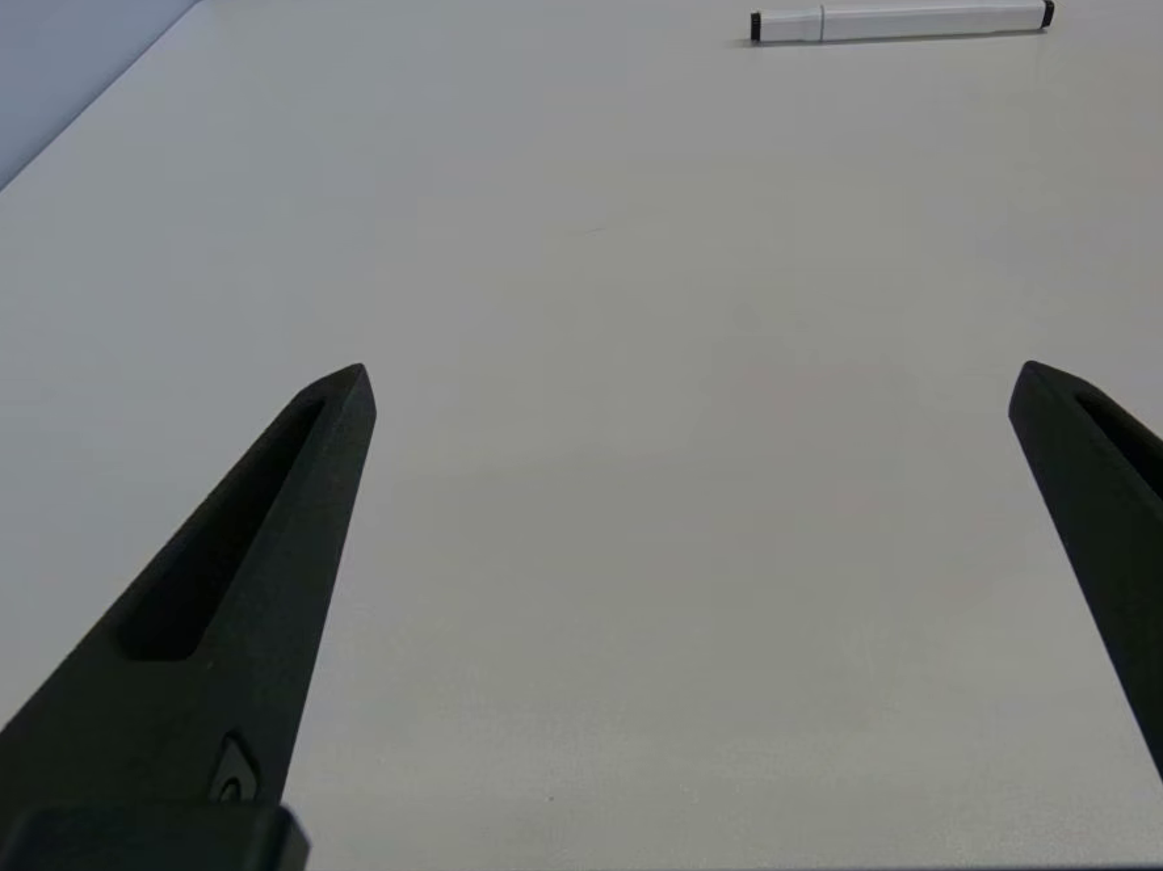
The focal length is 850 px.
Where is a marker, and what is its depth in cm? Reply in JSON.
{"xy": [962, 19], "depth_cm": 43.2}
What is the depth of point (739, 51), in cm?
44.4
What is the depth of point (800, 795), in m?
0.166
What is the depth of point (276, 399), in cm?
26.6
